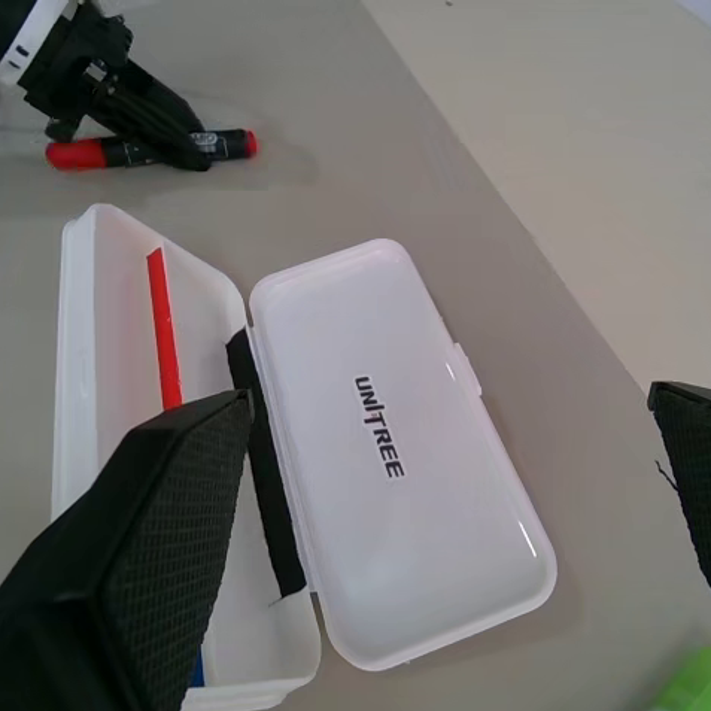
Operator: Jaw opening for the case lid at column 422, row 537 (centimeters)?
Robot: Approximately 8.7 cm
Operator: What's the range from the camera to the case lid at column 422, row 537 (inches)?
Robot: Approximately 8.6 in
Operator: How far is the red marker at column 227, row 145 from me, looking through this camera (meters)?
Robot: Approximately 0.377 m
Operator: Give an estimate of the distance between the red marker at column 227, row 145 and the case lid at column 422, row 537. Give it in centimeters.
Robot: Approximately 28.5 cm
